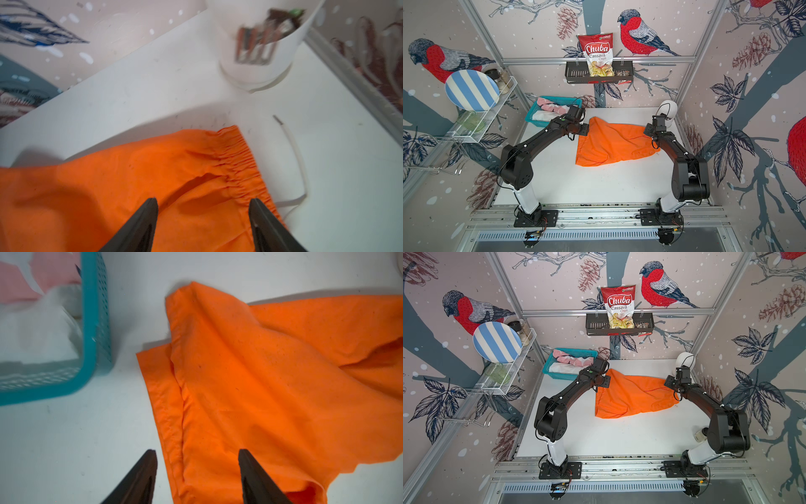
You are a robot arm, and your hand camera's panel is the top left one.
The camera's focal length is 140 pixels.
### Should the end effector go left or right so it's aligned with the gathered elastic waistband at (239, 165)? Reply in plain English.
Horizontally, the gathered elastic waistband at (239, 165) is offset from the gripper to the right.

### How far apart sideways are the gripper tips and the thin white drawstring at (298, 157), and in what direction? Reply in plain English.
Centering the tool tip on the thin white drawstring at (298, 157) calls for a sideways translation of 13.5cm right.

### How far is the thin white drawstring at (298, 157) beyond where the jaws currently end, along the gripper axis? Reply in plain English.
Along the tool axis, the thin white drawstring at (298, 157) sits beyond the tool tip by 9.7cm.

